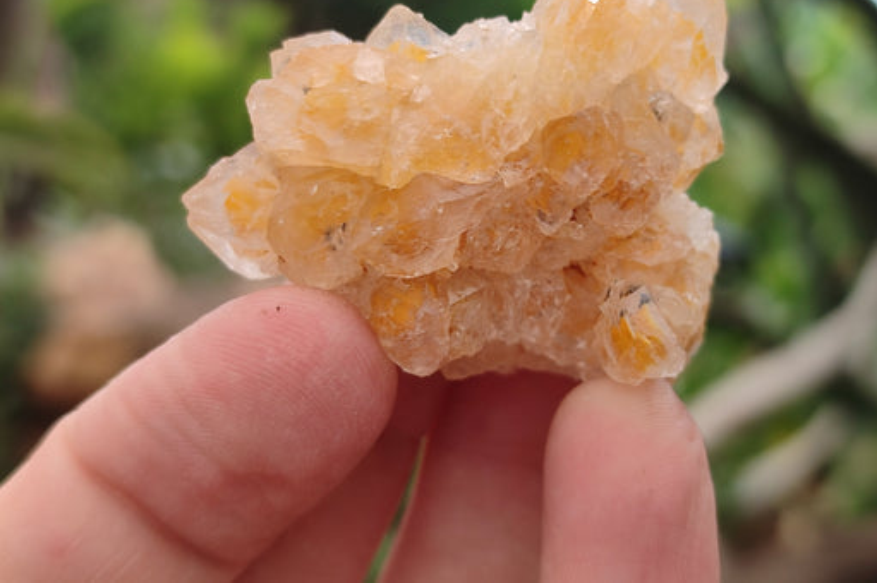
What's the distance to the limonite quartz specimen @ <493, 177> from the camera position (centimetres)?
12.1 centimetres
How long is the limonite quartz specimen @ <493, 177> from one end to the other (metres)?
0.050 metres
